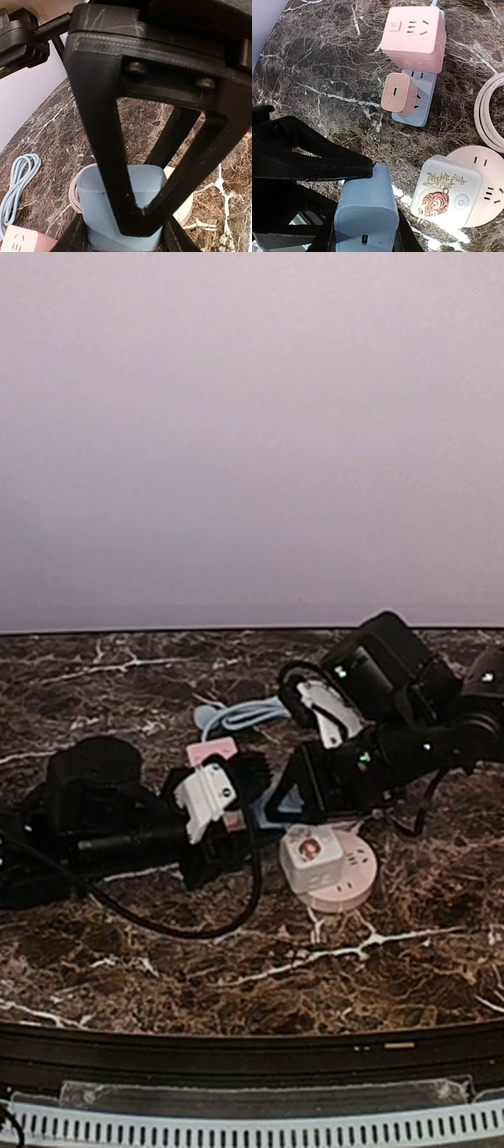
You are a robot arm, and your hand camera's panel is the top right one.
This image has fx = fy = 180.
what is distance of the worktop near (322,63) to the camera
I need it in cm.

about 33.1 cm

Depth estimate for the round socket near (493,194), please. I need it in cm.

about 16.9 cm

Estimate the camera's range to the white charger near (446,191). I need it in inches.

about 5.5 in

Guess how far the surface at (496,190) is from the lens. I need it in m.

about 0.168 m

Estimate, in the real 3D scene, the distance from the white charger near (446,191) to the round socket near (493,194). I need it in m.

about 0.084 m

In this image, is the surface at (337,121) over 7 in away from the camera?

yep

